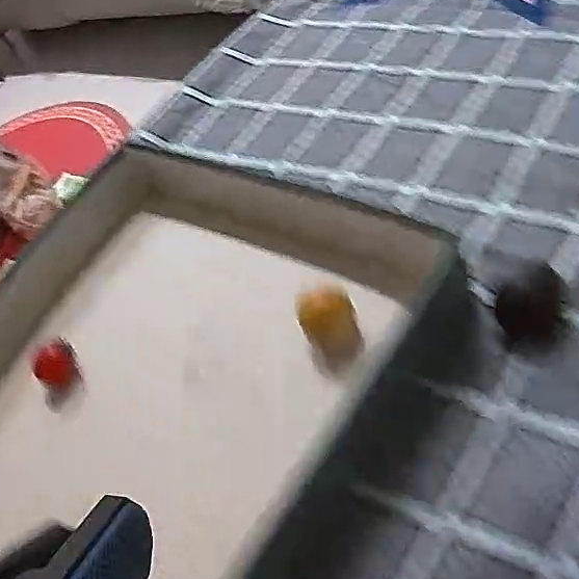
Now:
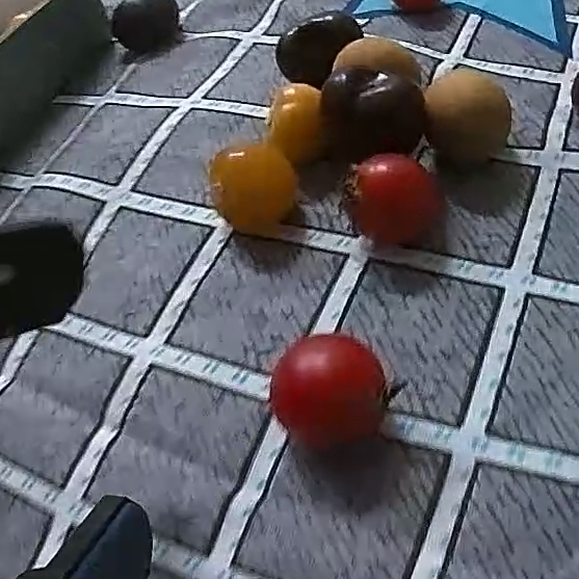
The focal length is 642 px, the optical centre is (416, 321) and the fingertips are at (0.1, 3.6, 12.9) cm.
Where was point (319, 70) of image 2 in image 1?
out of view
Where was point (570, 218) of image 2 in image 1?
out of view
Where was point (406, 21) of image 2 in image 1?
out of view
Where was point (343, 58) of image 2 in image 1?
out of view
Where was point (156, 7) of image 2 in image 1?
[541, 293]
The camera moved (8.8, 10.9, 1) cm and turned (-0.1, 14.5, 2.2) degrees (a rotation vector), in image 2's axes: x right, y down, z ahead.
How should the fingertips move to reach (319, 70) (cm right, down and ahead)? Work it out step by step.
Match in image 1: out of view, so can't triangulate
Estimated depth ~ 18.2 cm
Right of the camera ~ -2.9 cm
Down from the camera ~ -7.6 cm
From the fingertips = (right, down, depth) - fingertips = (-2.9, -7.6, 18.2) - (0.1, 3.6, 12.9) = (-3.0, -11.2, 5.3) cm
Between the fingers? no
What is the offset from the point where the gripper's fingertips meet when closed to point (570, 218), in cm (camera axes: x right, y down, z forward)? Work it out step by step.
Match in image 1: out of view, so can't triangulate
Estimated depth ~ 16.0 cm
Right of the camera = (x - centre x) * depth / focal length = (570 - 416) * 16.0 / 642 = 3.8 cm
Down from the camera = (y - centre y) * depth / focal length = (218 - 321) * 16.0 / 642 = -2.6 cm
From the fingertips = (right, down, depth) - fingertips = (3.8, -2.6, 16.0) - (0.1, 3.6, 12.9) = (3.7, -6.2, 3.1) cm
Between the fingers? no
